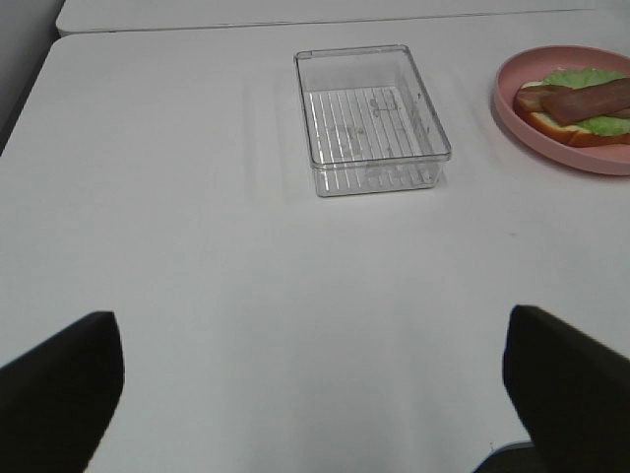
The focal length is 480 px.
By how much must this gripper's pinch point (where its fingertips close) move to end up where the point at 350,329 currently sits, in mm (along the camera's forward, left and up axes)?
(266, -30, -59)

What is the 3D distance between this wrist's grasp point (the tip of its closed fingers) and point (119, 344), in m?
0.048

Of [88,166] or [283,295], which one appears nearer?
[283,295]

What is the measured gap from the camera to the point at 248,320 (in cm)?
39.2

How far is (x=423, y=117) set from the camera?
515 millimetres

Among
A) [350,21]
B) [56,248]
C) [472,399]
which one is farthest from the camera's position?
[350,21]

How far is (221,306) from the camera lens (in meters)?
0.400

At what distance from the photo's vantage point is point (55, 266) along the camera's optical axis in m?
0.427

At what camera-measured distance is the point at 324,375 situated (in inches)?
14.26

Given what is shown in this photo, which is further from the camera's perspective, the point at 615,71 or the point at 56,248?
the point at 615,71

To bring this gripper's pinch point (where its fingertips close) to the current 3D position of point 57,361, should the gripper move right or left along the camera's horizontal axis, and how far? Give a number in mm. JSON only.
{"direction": "left", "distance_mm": 48}

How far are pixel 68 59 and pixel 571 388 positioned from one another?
2.281 feet

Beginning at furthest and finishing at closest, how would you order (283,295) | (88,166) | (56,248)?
(88,166), (56,248), (283,295)

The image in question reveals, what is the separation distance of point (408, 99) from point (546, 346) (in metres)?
0.490

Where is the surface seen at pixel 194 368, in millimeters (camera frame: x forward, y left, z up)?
(367, 89, -115)

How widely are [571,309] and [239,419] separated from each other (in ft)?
0.902

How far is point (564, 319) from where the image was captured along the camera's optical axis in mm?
393

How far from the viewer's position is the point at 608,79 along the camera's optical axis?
0.559 m

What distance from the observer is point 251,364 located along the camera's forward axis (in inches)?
14.52

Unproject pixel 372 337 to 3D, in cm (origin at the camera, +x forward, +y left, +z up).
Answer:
(38.2, -4.7, -9.6)

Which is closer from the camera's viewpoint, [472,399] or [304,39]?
[472,399]

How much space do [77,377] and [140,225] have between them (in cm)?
37.6

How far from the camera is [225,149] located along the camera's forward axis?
1.725 ft

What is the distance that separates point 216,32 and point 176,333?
1.505 feet

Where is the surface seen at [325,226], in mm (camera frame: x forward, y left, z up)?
(456, -11, -11)

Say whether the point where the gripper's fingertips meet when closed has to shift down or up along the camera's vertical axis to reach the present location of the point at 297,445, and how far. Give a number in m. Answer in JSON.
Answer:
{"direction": "down", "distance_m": 0.124}

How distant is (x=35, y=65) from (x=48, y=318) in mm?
436
